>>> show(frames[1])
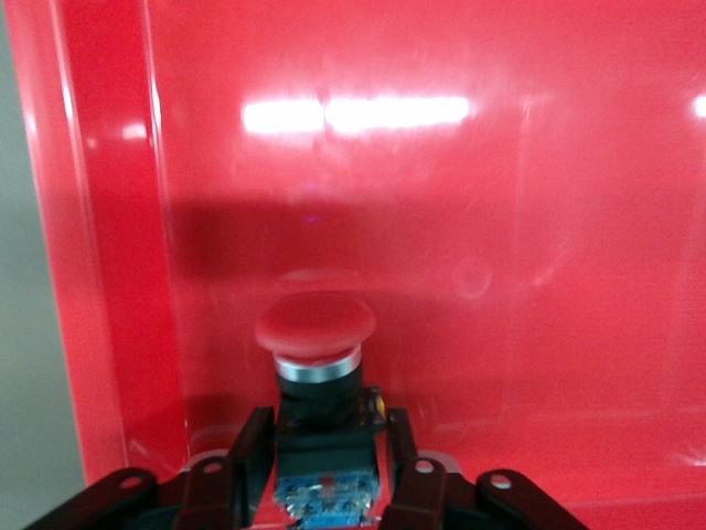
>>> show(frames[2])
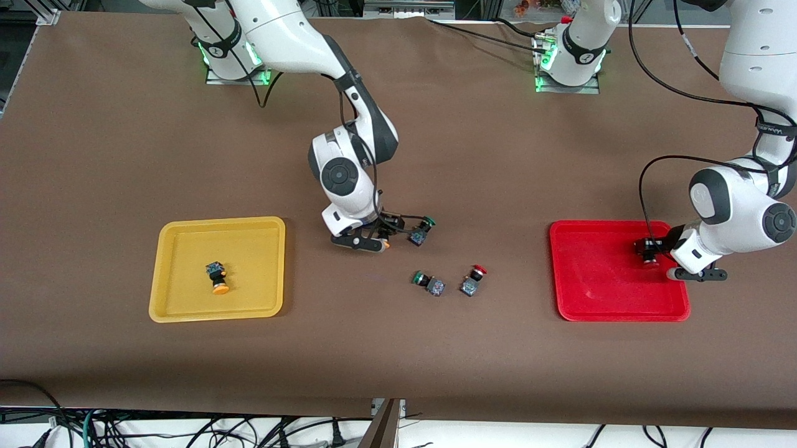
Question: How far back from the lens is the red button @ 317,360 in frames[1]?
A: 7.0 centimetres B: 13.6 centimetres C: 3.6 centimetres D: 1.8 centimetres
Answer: B

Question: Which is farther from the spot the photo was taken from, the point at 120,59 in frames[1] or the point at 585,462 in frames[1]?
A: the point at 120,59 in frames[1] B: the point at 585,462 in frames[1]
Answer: B

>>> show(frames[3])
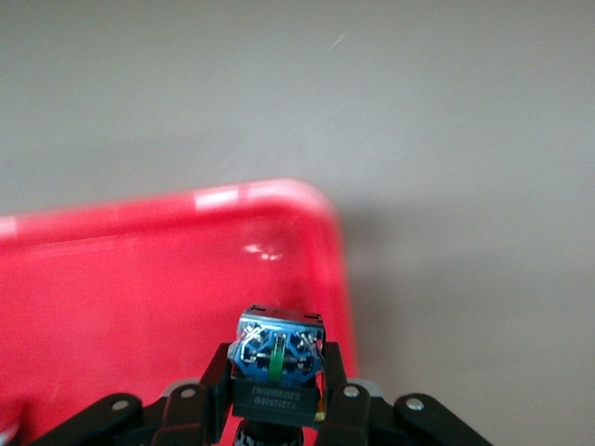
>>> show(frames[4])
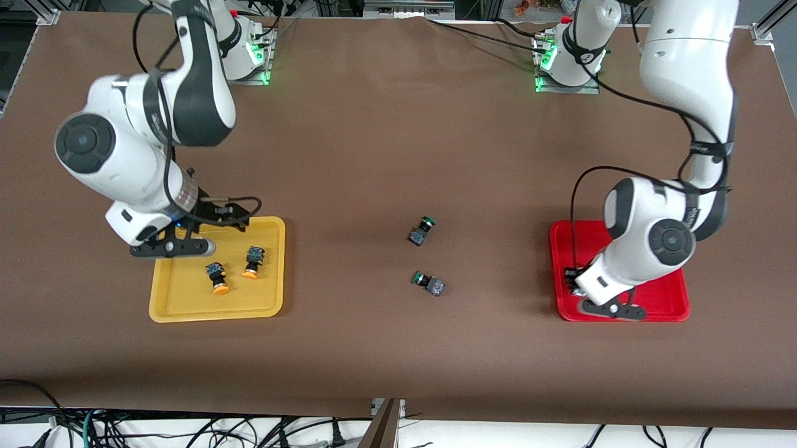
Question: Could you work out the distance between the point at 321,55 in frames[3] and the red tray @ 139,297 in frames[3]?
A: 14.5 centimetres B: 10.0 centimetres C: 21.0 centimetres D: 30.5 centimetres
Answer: C

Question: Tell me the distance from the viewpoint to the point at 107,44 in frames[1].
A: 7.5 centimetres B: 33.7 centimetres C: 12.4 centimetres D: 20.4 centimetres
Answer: C

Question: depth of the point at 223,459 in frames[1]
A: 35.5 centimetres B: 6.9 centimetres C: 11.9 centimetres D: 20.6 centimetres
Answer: C

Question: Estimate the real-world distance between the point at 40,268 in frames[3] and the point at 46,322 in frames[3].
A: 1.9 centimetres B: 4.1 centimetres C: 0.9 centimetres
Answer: B

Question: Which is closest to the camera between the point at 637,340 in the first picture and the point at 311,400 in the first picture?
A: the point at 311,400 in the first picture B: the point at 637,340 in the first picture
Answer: A

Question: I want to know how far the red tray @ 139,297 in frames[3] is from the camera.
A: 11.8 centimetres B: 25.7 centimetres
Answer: B

